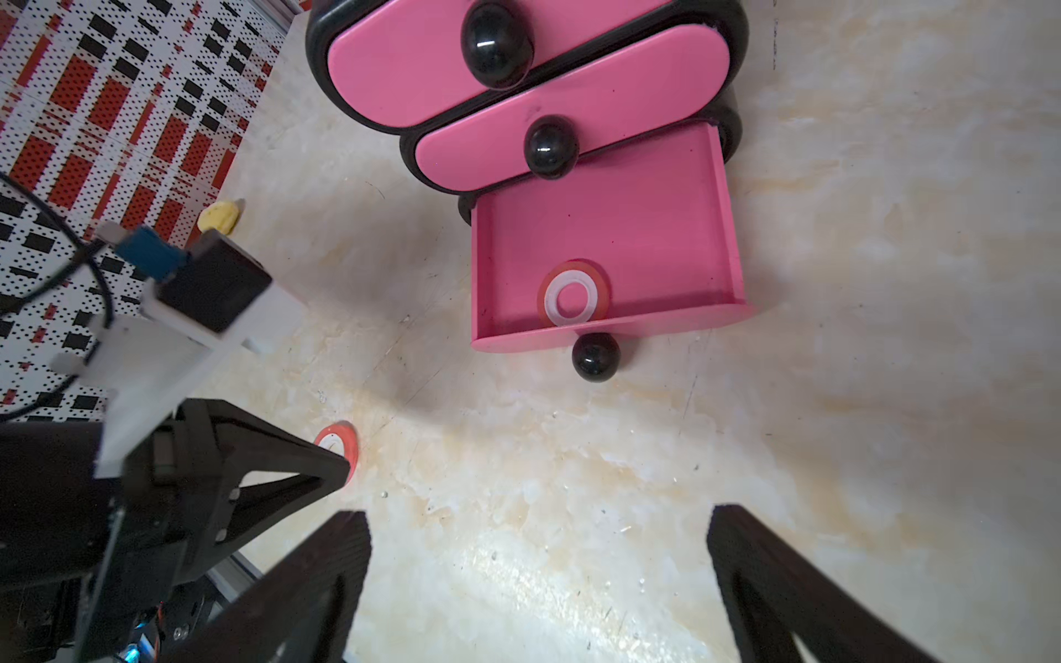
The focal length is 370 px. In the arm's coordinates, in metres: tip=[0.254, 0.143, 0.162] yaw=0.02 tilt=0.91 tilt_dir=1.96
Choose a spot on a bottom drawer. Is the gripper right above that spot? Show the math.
Bottom drawer: at (639, 217)
Going straight down, the gripper lands at: (641, 505)
Offset right in the picture ≈ 0.018 m
Offset up in the picture ≈ 0.180 m
Picture right, in the arm's axes = (cos(yaw), sin(yaw)) = (cos(0.02), sin(0.02)) = (1.000, 0.020)
Picture up, in the arm's axes = (-sin(yaw), cos(yaw)) = (-0.020, 1.000)
Move = offset right × picture right + offset up × picture up = 0.018 × (1.000, 0.020) + 0.180 × (-0.020, 1.000) = (0.014, 0.180) m
Goal = tip + move = (0.254, 0.143) + (0.014, 0.180) = (0.268, 0.323) m
Distance to move = √(0.014² + 0.180²) = 0.181 m
Lined up (within 0.02 m)? 0.181 ≥ 0.02, so no
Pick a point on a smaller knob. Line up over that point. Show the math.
Smaller knob: at (550, 143)
Going straight down, the gripper lands at: (641, 505)
Offset right in the picture ≈ -0.013 m
Offset up in the picture ≈ 0.169 m
Picture right, in the arm's axes = (cos(yaw), sin(yaw)) = (cos(0.02), sin(0.02)) = (1.000, 0.020)
Picture up, in the arm's axes = (-sin(yaw), cos(yaw)) = (-0.020, 1.000)
Move = offset right × picture right + offset up × picture up = -0.013 × (1.000, 0.020) + 0.169 × (-0.020, 1.000) = (-0.016, 0.169) m
Goal = tip + move = (0.254, 0.143) + (-0.016, 0.169) = (0.238, 0.312) m
Distance to move = √((-0.016)² + 0.169²) = 0.170 m
Already lined up (within 0.02 m)? 0.170 ≥ 0.02, so no
